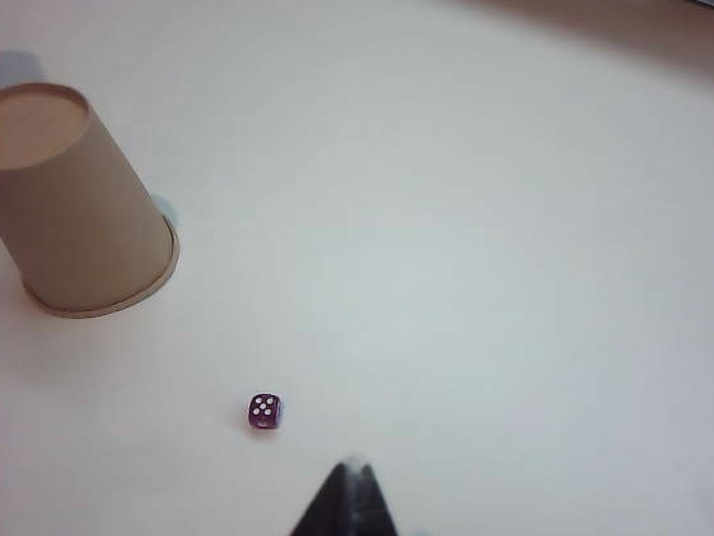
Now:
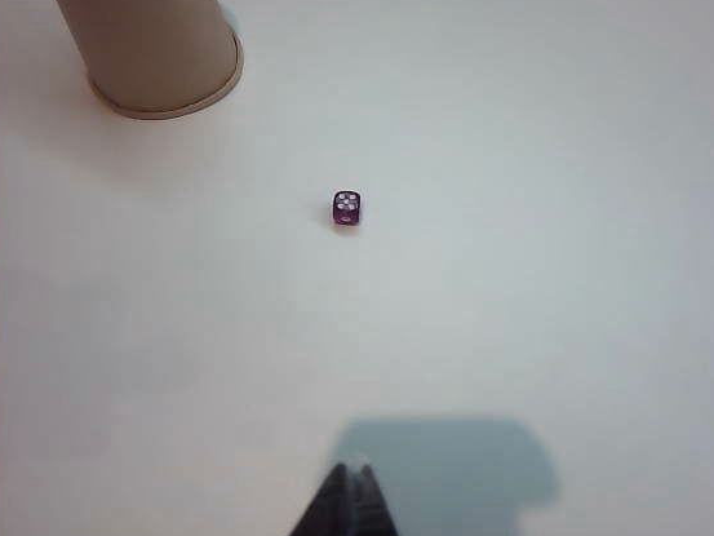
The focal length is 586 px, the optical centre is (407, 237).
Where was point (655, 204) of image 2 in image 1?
[576, 400]
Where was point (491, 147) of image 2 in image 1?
[415, 341]
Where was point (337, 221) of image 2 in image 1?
[255, 426]
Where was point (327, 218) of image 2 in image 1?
[244, 423]
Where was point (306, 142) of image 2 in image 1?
[232, 339]
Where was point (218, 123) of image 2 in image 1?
[147, 320]
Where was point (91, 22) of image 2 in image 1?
[22, 239]
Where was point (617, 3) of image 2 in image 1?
[538, 196]
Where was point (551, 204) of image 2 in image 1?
[473, 402]
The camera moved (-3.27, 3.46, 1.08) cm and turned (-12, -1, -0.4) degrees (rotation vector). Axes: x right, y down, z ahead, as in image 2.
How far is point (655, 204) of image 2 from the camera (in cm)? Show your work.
Same point in image 1: (576, 400)
Lens distortion: small
Without the rotation = (576, 400) rotated by (12, 1, 0.4) degrees = (580, 275)
Disparity in x = 580 − 655 = -75 px
Pixels from centre = 580 − 407 = 173 px
Depth = (focal length × move right − pixels from centre × move ahead) / disparity = (586 × (-3.27) − 173 × 1.08) / (-75) = (-1916.22 − 186.84) / (-75) = -2103.06 / (-75) = 28.0 cm
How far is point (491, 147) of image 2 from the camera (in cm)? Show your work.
Same point in image 1: (415, 341)
Lens distortion: small
Without the rotation = (415, 341) rotated by (12, 1, 0.4) degrees = (425, 217)
Disparity in y = 217 − 147 = 70 px
Pixels from centre = 217 − 237 = -20 px
Depth = (focal length × move down − pixels from centre × move ahead) / disparity = (586 × 3.46 − (-20) × 1.08) / 70 = (2027.56 − (-21.6)) / 70 = 2049.16 / 70 = 29.3 cm
